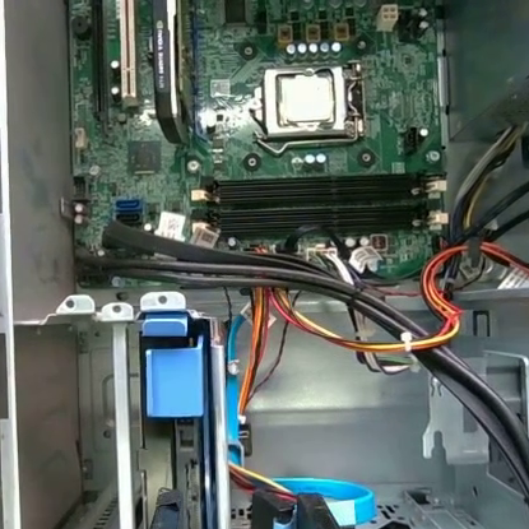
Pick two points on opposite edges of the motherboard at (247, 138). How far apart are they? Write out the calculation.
Real size: about 24.5 cm
Opposite edges: (73, 138), (441, 138)
Size in pixels = 441 - 73 = 368 px
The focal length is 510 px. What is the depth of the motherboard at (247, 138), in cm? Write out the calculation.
Distance from the camera = focal length * real size / size in pixels = 510 * 24.5 / 368 = 34.0 cm
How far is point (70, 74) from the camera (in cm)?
34.1
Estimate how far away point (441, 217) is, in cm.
31.1
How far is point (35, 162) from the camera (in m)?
0.28
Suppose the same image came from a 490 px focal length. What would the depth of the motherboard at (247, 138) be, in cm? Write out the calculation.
Distance from the camera = focal length * real size / size in pixels = 490 * 24.5 / 368 = 32.6 cm
